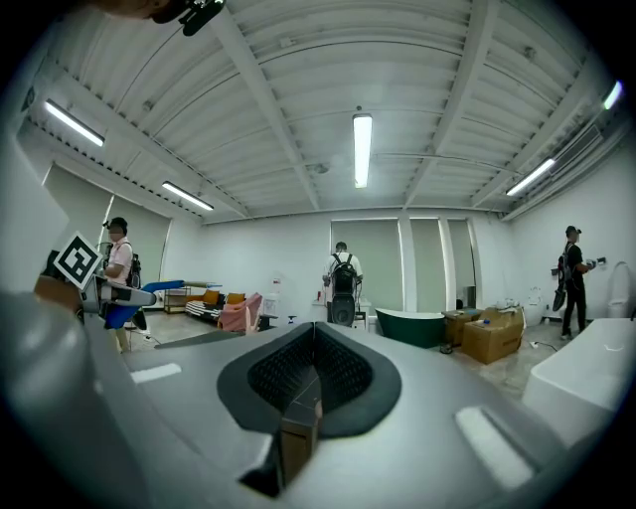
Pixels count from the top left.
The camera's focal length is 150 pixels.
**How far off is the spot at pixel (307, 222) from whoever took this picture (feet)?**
11.1

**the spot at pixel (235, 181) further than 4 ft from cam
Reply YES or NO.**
YES

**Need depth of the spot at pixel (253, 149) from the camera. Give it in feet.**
5.8

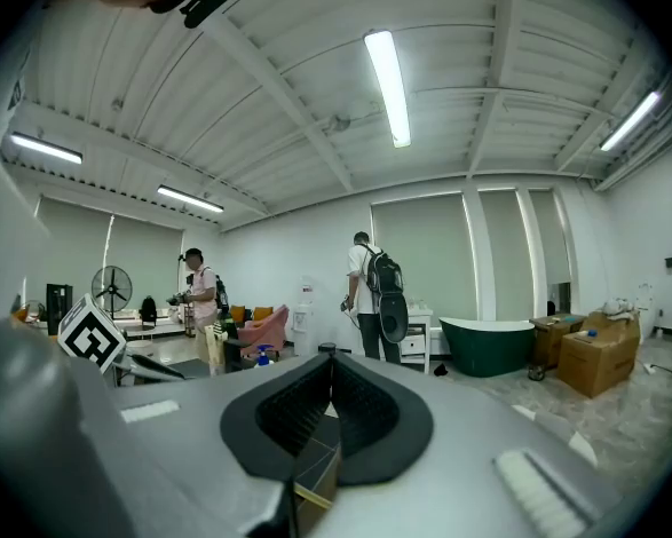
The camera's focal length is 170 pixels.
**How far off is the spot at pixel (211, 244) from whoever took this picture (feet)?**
12.8

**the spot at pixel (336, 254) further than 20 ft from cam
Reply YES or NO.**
NO

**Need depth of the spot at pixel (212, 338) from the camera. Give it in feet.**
1.7

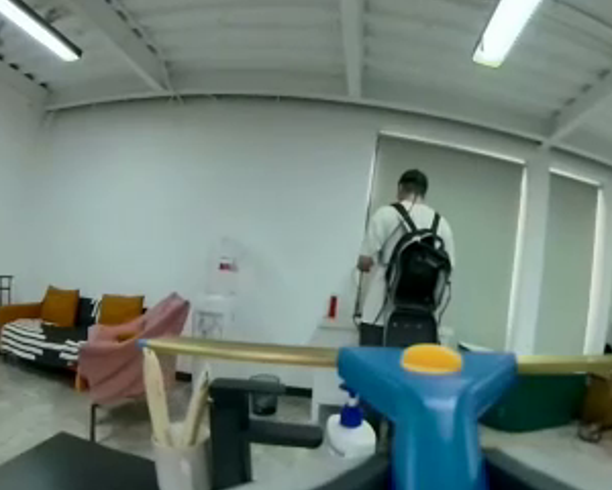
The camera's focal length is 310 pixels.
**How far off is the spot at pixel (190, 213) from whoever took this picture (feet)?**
9.8

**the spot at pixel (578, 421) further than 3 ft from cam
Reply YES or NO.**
YES

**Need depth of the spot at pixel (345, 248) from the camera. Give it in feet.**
8.8

